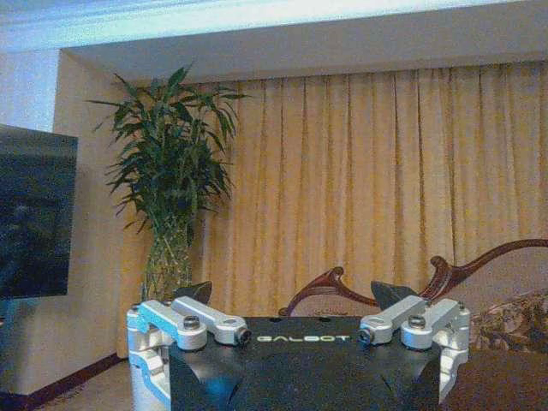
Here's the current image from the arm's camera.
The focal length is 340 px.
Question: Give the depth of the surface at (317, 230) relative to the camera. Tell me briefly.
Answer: Looking through the camera, the surface at (317, 230) is about 100.1 inches away.

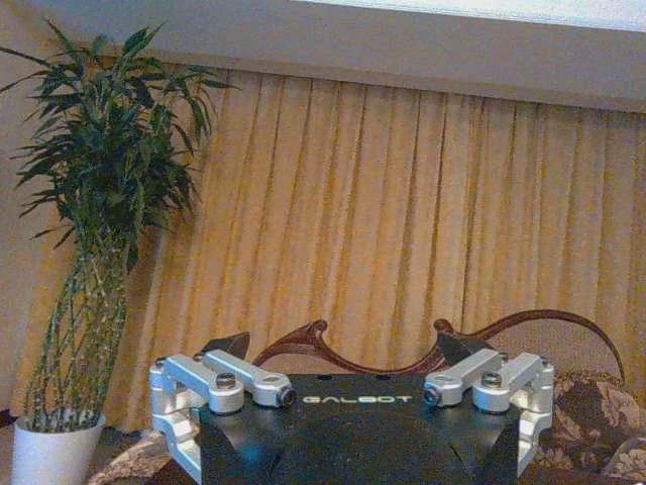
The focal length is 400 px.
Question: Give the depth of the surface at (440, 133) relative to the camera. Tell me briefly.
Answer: Looking through the camera, the surface at (440, 133) is about 96.2 inches away.

